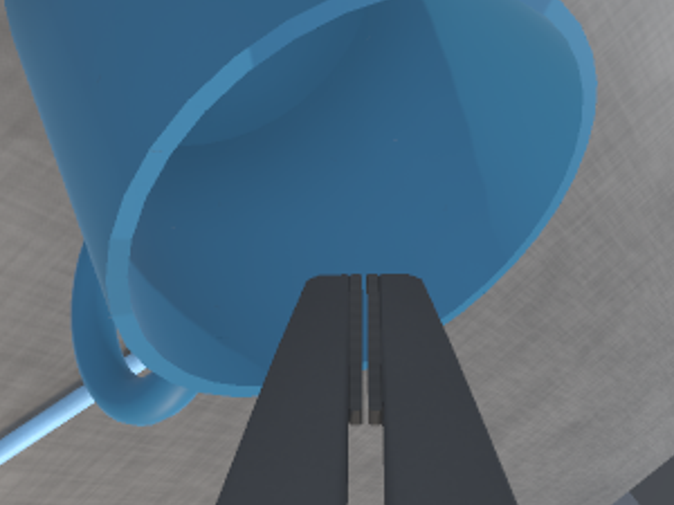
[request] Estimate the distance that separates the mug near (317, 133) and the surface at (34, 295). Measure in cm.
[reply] about 9.3 cm
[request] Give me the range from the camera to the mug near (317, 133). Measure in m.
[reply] about 0.196 m
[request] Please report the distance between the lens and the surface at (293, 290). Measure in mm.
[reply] about 167 mm
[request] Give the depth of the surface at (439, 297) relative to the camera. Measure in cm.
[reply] about 16.1 cm
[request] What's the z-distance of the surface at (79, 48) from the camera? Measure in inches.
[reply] about 4.4 in
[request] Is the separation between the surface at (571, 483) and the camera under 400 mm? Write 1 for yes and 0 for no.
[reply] 0
